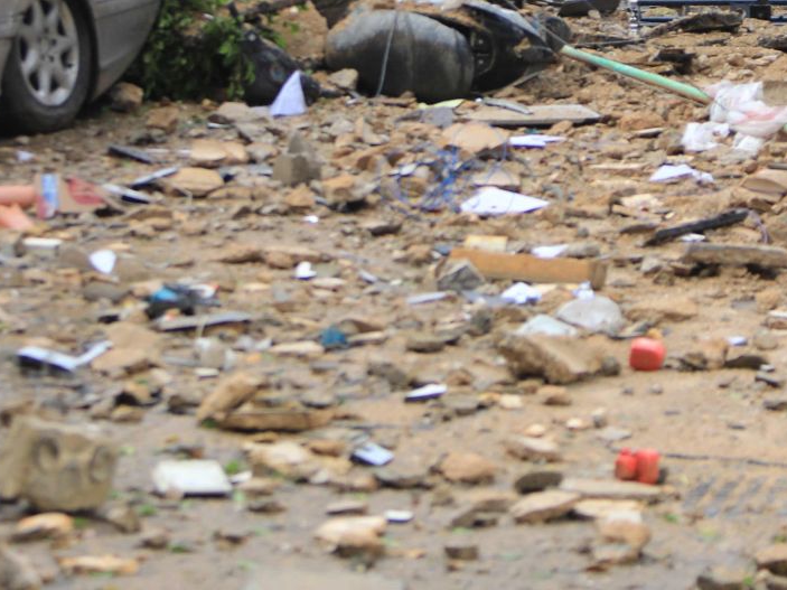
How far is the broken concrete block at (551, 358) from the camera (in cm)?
1114.8
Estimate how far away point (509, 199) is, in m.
15.13
